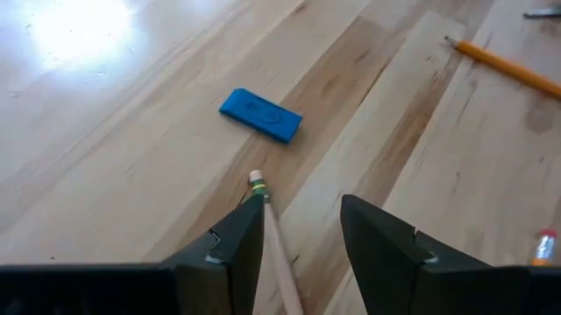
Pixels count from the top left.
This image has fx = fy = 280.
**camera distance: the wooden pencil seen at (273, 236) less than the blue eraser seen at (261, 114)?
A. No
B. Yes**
B. Yes

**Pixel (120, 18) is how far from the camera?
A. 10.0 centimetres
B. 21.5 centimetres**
B. 21.5 centimetres

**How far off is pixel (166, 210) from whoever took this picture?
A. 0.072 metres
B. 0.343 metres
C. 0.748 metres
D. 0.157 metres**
D. 0.157 metres

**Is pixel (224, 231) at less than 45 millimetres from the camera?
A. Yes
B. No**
B. No

